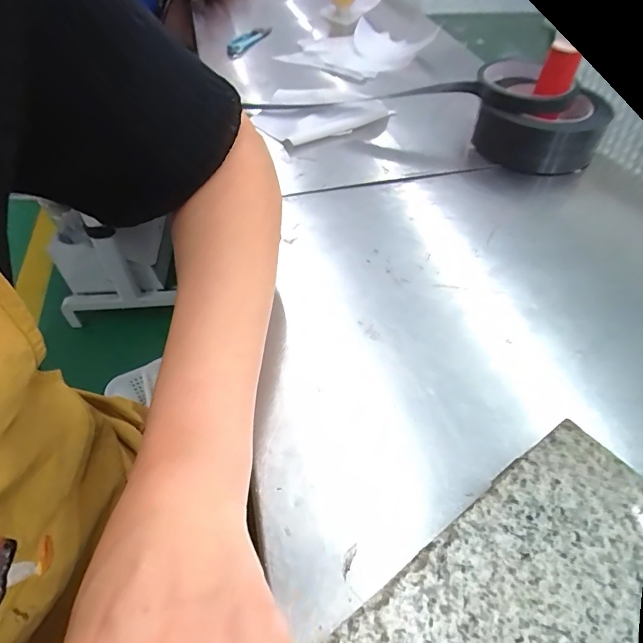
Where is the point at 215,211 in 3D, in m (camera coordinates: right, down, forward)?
(-0.059, -0.061, 0.236)

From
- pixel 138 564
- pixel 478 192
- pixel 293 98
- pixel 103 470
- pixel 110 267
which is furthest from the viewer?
pixel 110 267

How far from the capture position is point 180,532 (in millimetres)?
152

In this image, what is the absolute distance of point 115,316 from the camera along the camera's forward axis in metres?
1.24

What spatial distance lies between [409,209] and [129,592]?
40.5 cm

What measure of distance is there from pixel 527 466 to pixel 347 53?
0.66 meters

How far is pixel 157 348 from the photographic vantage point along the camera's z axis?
1261 mm

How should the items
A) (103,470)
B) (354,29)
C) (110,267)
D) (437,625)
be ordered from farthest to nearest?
(110,267), (354,29), (103,470), (437,625)

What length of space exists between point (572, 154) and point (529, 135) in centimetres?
4.5

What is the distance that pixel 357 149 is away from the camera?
0.47 meters

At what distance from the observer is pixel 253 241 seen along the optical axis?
0.24 m

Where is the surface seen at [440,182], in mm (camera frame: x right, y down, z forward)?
(116, -135, 415)

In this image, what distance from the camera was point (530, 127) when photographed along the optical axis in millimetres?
411

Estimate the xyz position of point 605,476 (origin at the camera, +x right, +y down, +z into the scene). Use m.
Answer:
(0.140, 0.076, 0.210)

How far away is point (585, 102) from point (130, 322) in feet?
3.88

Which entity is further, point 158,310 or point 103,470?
point 158,310

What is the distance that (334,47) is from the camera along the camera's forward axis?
67.7cm

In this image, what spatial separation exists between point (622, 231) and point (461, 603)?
0.39 metres

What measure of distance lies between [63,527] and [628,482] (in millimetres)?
305

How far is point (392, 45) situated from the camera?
2.176 feet

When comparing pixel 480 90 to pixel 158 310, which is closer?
pixel 480 90

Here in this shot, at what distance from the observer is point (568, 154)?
0.41 m

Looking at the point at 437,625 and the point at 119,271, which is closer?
the point at 437,625
